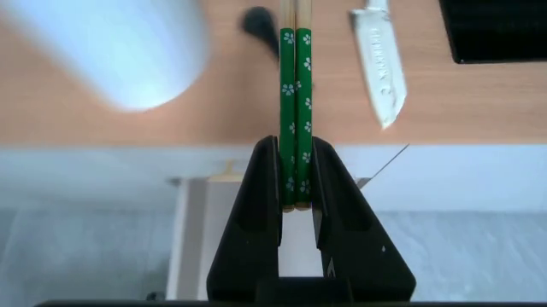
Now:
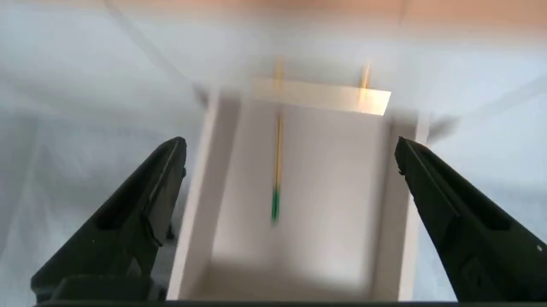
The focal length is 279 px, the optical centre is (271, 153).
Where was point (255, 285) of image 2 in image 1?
out of view
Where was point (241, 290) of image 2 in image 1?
out of view
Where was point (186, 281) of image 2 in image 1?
out of view
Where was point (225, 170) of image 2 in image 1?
[200, 238]
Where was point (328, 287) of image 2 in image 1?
out of view
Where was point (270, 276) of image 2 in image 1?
out of view
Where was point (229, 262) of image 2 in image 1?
out of view
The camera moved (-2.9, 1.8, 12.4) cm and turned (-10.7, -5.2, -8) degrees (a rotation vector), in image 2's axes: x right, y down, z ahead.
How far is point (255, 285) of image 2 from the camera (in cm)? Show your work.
Match in image 1: out of view, so can't triangulate
Depth by eye: about 55.4 cm
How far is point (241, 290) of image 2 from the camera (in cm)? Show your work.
Match in image 1: out of view, so can't triangulate
Depth by eye: about 55.5 cm
